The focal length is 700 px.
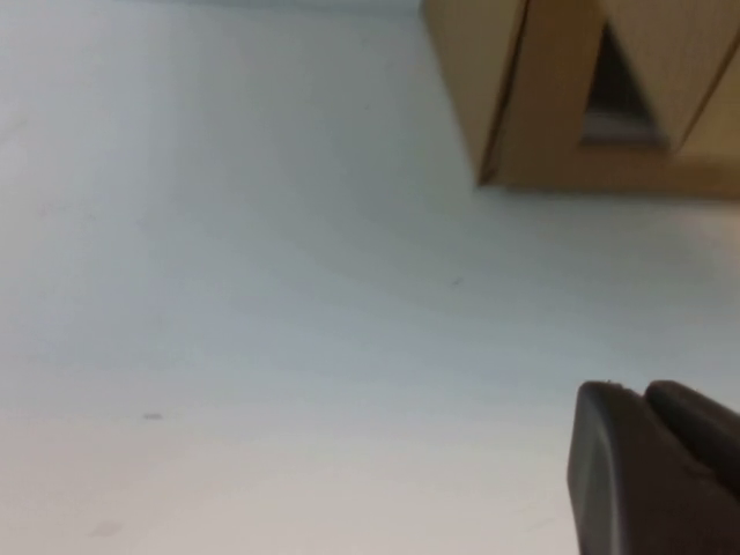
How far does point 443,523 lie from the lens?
260 mm

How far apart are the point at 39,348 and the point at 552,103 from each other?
0.31m

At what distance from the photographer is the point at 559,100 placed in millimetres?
414

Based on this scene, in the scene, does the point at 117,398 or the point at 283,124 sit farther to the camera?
the point at 283,124

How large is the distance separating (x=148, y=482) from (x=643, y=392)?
0.22 m

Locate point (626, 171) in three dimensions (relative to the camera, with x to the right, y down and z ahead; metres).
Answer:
(0.168, -0.073, 0.449)

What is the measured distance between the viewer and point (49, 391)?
0.943 ft

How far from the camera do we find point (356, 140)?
494mm

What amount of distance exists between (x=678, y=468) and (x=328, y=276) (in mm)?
288

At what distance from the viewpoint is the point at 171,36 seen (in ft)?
2.03

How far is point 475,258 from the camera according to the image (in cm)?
39.6

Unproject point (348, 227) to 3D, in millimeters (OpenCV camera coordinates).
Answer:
(-8, -35, 406)

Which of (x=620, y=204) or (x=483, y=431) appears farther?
(x=620, y=204)

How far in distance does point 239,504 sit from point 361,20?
1.833 feet

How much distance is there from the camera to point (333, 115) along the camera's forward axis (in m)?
0.52

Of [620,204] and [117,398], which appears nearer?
[117,398]

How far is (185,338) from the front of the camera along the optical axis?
32.0cm

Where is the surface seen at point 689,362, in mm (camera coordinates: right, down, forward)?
(160, 37, 345)

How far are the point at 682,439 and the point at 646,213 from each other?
0.39 meters

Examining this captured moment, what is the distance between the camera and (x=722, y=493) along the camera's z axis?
84 millimetres

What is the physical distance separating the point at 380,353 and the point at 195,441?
0.10 meters
